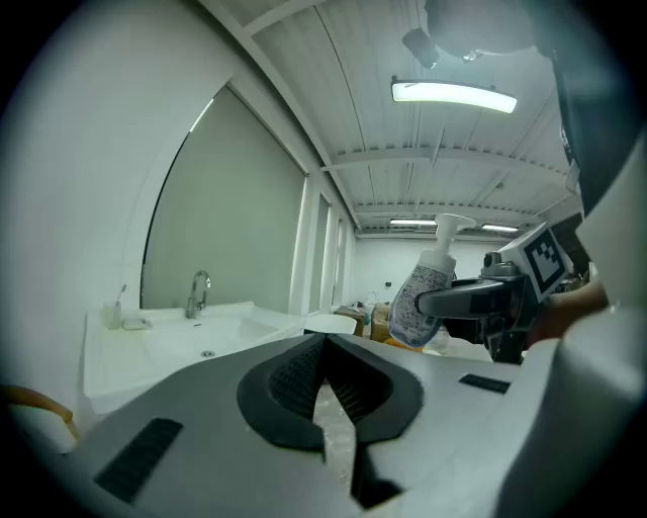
> depth from camera for the surface at (391,285)
[m]
Depth: 4.05 m.
> Which of the two, the surface at (341,296) or the surface at (355,258), is further from the camera?
It would be the surface at (355,258).
> Range to the surface at (227,233) in m?
It's about 1.02 m away.
> Next: depth of the surface at (417,207) minus depth of the surface at (311,177). [m]
Around 0.89 m, I think.
> How far is the surface at (335,252) from where the picture was taken in m?
It's about 2.96 m away.
